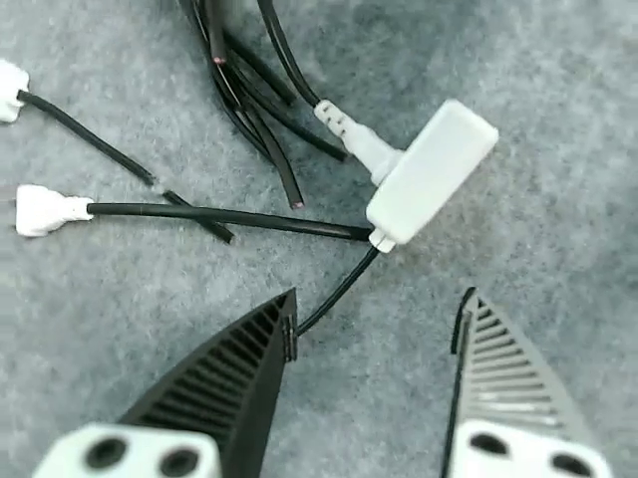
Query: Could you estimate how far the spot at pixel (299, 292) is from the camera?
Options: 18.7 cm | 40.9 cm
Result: 18.7 cm
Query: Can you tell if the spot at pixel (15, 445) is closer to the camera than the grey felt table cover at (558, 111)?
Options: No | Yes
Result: No
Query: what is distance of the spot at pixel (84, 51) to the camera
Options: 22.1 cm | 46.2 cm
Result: 22.1 cm
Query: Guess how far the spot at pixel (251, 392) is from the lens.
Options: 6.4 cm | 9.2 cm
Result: 9.2 cm
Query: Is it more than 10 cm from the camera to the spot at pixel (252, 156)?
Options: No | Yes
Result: Yes
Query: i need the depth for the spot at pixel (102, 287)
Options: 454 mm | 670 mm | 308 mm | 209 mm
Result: 209 mm
